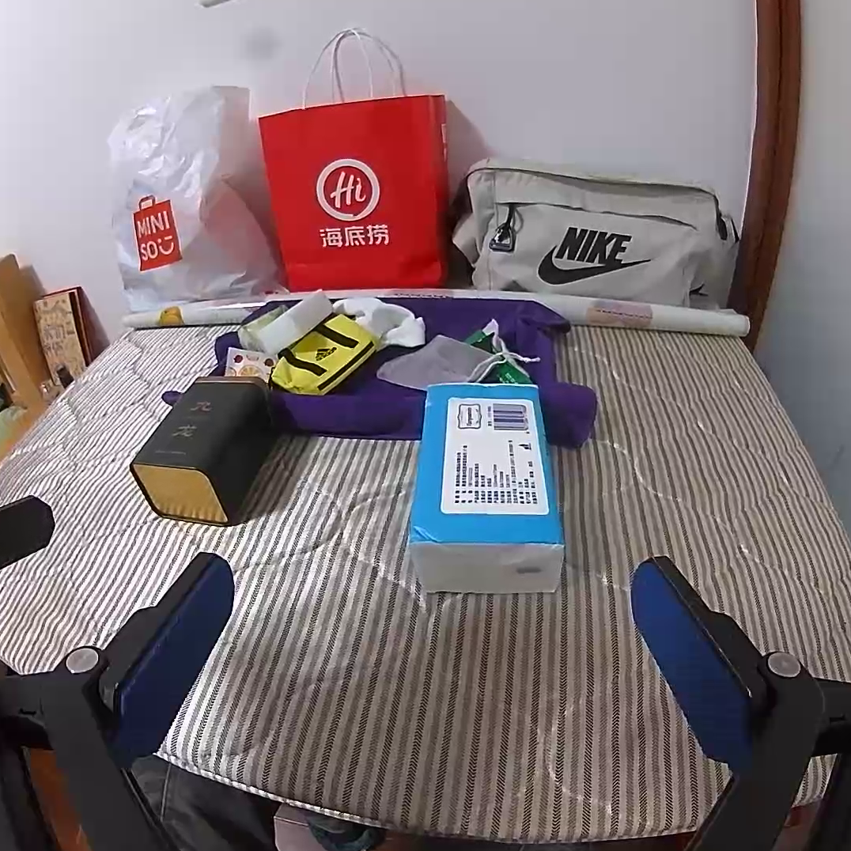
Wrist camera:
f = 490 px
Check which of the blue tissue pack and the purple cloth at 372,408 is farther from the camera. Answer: That would be the purple cloth.
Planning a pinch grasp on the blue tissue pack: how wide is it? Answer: 8.6 cm
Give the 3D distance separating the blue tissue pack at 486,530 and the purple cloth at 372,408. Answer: It comes to 17.9 cm.
